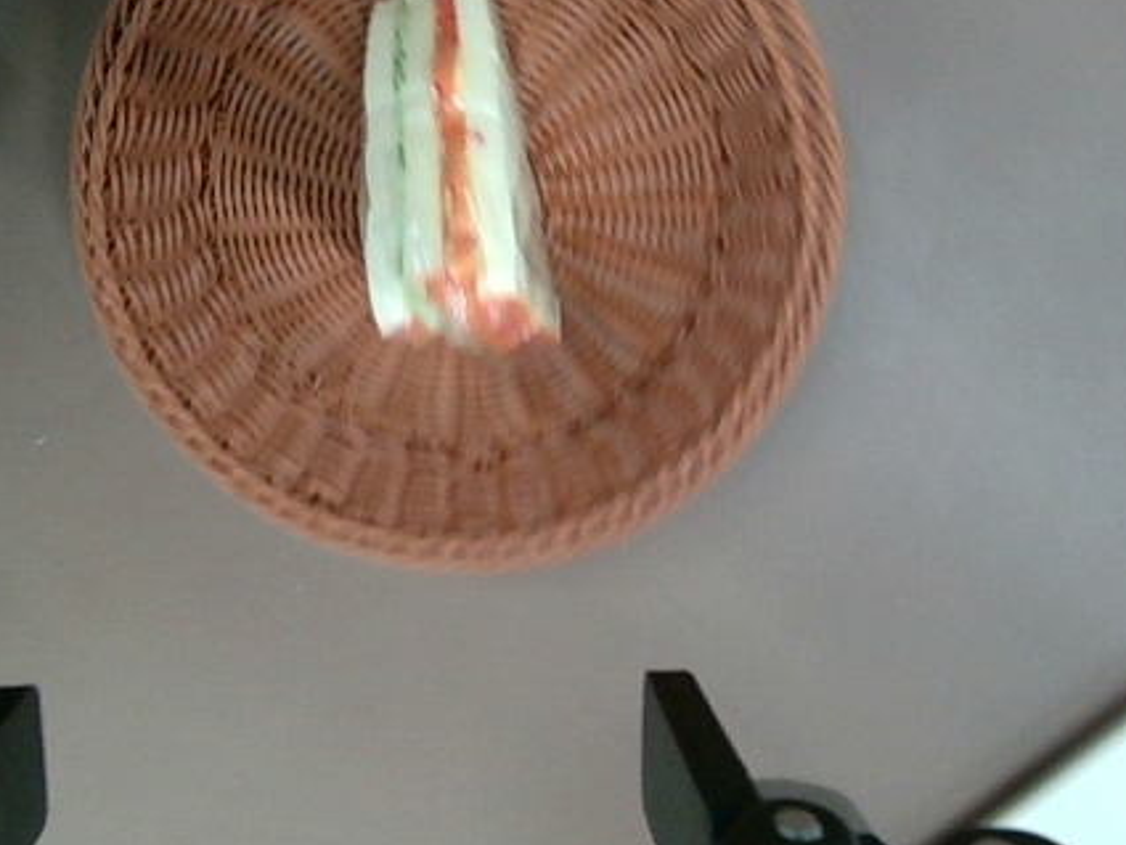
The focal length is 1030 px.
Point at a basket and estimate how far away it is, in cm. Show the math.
Location: (700, 350)
Edges: (72, 182), (843, 182)
Size in pixels = 843 − 72 = 771 px
Physical size ≈ 29.3 cm
Distance from the camera = focal length × physical size ÷ size in pixels = 1030 × 29.3 ÷ 771 = 39.1 cm
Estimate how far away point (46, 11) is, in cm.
43.3
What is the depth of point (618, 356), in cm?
44.3
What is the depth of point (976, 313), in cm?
44.1
